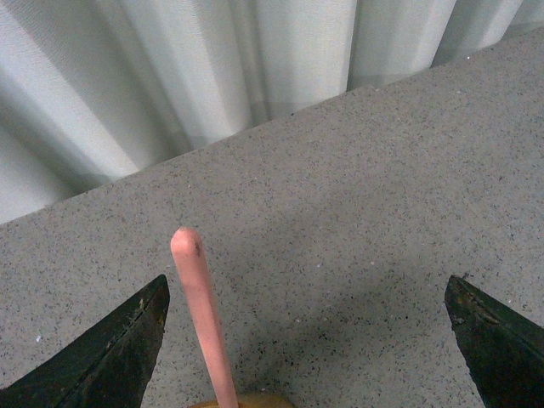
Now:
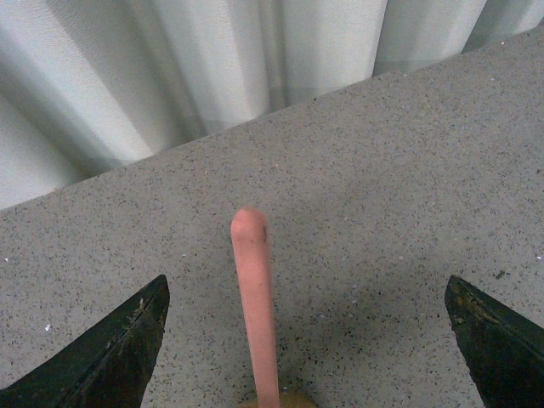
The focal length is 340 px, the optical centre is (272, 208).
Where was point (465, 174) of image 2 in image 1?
[433, 183]
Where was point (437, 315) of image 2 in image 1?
[405, 317]
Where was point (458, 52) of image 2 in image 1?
[427, 66]
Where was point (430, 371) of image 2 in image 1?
[399, 369]
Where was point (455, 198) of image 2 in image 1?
[423, 205]
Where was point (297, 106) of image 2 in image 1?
[275, 121]
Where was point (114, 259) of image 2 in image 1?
[102, 272]
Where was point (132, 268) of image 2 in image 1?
[119, 279]
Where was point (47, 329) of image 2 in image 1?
[37, 340]
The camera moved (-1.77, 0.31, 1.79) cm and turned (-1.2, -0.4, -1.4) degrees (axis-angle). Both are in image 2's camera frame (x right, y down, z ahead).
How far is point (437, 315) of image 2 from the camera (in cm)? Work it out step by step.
In image 1: (405, 317)
Lens distortion: small
With the camera's turn undone = (405, 317) rotated by (1.2, 0.4, 1.4) degrees = (404, 313)
Parallax in x = 404 − 437 = -33 px
Pixels from centre = 404 − 272 = 132 px
Depth = (focal length × move right − pixels from centre × move ahead) ÷ parallax = (340 × (-1.77) − 132 × 1.79) ÷ (-33) = (-601.8 − 236.28) ÷ (-33) = -838.08 ÷ (-33) = 25.4 cm
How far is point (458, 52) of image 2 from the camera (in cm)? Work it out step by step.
In image 1: (427, 66)
Lens distortion: small
With the camera's turn undone = (427, 66) rotated by (1.2, 0.4, 1.4) degrees = (435, 61)
Parallax in x = 435 − 458 = -23 px
Pixels from centre = 435 − 272 = 163 px
Depth = (focal length × move right − pixels from centre × move ahead) ÷ parallax = (340 × (-1.77) − 163 × 1.79) ÷ (-23) = (-601.8 − 291.77) ÷ (-23) = -893.57 ÷ (-23) = 38.9 cm
